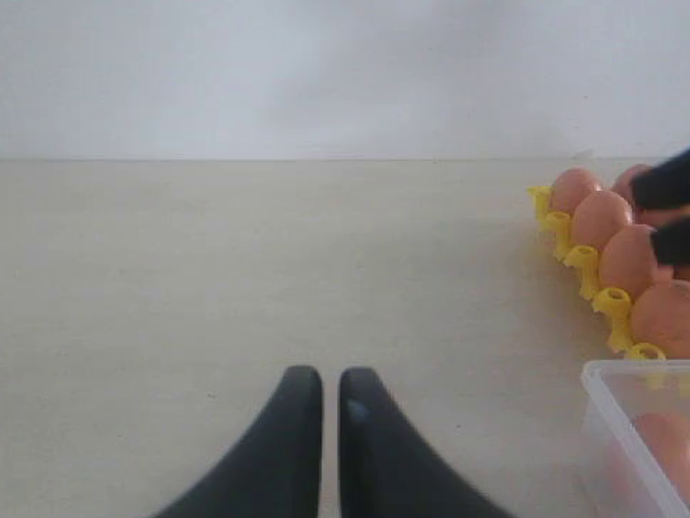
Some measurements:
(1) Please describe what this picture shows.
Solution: The picture shows a pale, mostly empty surface against a light wall, with reddish-brown egg-like objects in a yellow holder and a clear plastic container at the right, and dark gripper fingers at the bottom.
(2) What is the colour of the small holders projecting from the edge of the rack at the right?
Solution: The small holders are yellow.
(3) which of point x=14, y=470 and point x=575, y=179 does the camera see from farther away
Tell me briefly.
Solution: Point x=575, y=179, it's more distant.
(4) Which is the more distant of point x=85, y=208 and point x=47, y=304? Tell me briefly.
Solution: Point x=85, y=208 is the farther one.
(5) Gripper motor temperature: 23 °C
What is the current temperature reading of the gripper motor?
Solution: 23 °C
(6) How far is the box at x=637, y=494 from where the picture was taken in m? Roughly is fine. Tell me briefly.
Solution: Its depth is about 0.29 m.
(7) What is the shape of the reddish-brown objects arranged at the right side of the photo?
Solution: Rounded, egg-like
